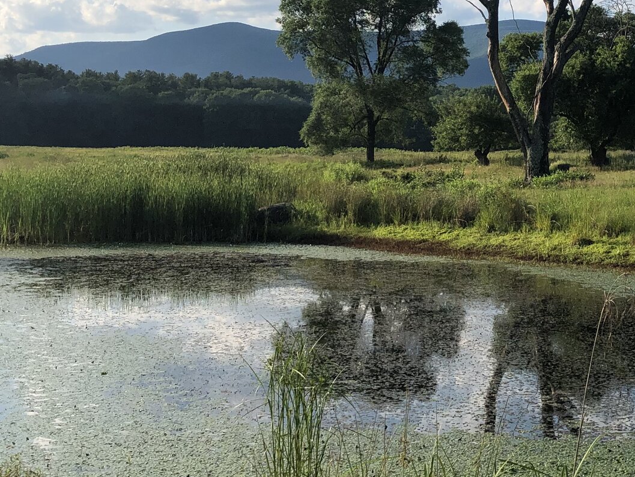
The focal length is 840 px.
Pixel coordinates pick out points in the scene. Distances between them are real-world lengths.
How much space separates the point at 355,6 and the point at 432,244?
77.7 feet

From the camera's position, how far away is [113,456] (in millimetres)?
5273

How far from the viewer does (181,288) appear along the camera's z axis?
36.9 feet

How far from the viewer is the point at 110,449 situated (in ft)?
17.7

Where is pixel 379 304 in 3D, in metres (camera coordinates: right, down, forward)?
(0.73, 0.72, 9.72)

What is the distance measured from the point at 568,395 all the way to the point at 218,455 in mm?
2465

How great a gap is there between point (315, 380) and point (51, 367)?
15.8 feet

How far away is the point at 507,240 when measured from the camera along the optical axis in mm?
13493

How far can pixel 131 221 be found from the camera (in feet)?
54.3

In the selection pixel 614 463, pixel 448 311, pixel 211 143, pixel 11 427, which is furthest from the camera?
pixel 211 143

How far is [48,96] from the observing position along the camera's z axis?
66.4 m

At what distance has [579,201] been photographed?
13.7m

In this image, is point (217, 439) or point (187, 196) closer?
point (217, 439)

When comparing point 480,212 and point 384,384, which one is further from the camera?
point 480,212

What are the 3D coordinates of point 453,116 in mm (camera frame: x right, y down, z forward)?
(5814, -5223, 35771)

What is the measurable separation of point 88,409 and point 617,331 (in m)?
4.57

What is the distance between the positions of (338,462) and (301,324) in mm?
4606

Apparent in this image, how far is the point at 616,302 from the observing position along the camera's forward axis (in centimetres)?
902

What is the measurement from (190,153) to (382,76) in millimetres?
9059

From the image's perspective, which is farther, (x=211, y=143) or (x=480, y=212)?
(x=211, y=143)

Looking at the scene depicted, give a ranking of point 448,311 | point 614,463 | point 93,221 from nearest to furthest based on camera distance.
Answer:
1. point 614,463
2. point 448,311
3. point 93,221

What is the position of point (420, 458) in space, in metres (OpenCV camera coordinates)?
(0.56, 1.13, 4.56)

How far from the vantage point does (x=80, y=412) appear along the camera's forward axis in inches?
246
